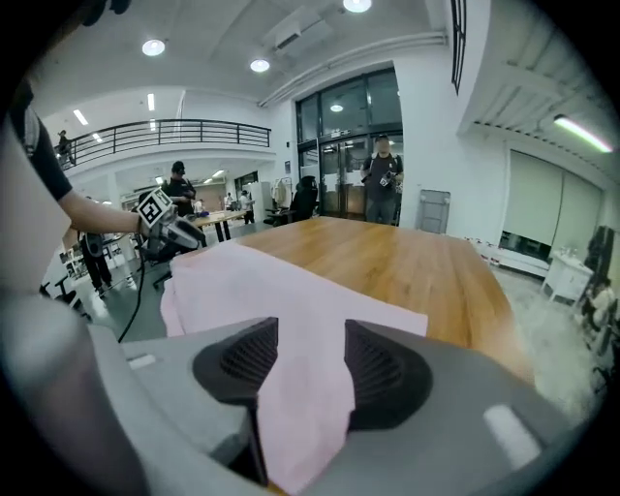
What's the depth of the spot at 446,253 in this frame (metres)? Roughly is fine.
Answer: roughly 0.42 metres
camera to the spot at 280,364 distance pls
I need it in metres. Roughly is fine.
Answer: roughly 0.15 metres
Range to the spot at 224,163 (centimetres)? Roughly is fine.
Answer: roughly 440 centimetres
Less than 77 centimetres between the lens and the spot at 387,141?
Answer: no
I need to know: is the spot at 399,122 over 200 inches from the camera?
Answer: no
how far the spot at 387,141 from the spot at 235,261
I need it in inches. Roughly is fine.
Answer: roughly 83 inches
